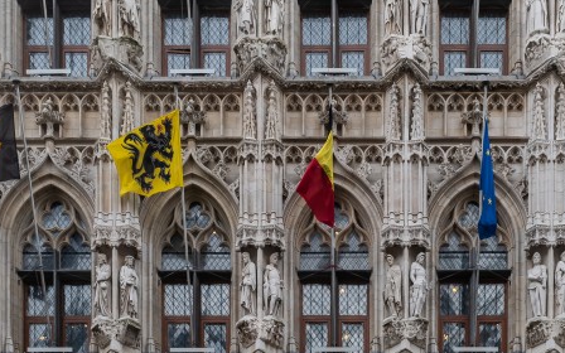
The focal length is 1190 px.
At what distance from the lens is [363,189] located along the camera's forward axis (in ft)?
87.6

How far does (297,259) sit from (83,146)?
5.47 metres

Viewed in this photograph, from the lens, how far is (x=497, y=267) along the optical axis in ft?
87.8

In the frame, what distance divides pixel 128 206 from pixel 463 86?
7974 mm

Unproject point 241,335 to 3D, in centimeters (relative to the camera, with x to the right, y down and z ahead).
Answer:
(-88, 345, 2587)

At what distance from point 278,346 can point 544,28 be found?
9.18 metres

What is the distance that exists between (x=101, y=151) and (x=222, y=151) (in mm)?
2690

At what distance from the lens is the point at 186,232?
26.9 metres

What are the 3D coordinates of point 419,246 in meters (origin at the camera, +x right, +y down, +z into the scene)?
(2.98, 1.53, 25.84)

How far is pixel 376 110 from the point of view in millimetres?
26893

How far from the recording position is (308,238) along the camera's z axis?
27129mm

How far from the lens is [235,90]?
26985mm

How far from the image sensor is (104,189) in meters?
26.6

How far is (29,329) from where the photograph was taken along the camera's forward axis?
27.3 m

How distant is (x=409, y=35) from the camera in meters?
26.5

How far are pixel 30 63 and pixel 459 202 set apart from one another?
34.5 feet

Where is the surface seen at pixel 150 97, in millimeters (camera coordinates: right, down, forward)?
(-2998, -1797, 27194)

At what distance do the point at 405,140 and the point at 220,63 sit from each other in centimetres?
485
